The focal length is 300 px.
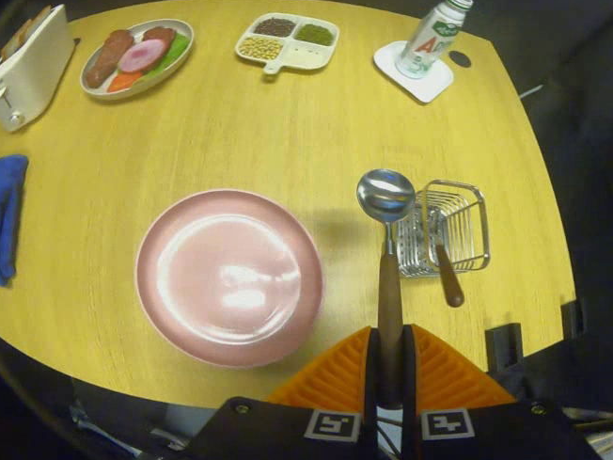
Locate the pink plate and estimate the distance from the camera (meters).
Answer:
(228, 277), 0.326 meters

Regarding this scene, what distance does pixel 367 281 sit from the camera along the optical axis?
35.5 centimetres

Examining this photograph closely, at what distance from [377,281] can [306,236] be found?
4.29 inches

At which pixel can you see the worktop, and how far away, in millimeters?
(238,133), 383 millimeters

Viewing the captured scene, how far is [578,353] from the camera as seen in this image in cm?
61.6

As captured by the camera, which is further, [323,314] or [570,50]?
[570,50]

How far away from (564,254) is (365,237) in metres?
0.387

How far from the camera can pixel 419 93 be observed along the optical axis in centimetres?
43.9

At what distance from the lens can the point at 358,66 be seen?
0.448 meters

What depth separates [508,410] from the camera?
0.055m

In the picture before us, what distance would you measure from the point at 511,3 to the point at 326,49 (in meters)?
0.505

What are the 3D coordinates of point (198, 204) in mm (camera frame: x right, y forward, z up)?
(-124, 328, 29)

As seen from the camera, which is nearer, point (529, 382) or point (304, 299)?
point (304, 299)

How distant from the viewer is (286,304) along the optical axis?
0.326m

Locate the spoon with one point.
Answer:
[387, 236]

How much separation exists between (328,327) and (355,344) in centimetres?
22.2

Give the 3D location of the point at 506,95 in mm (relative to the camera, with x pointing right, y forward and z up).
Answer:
(420, 494, 342)

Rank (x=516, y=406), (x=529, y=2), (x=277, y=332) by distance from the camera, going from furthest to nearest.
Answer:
(x=529, y=2) > (x=277, y=332) > (x=516, y=406)

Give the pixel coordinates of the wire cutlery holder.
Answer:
(447, 229)

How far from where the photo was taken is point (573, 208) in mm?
598

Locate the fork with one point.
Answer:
[447,278]

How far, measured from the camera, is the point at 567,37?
391mm
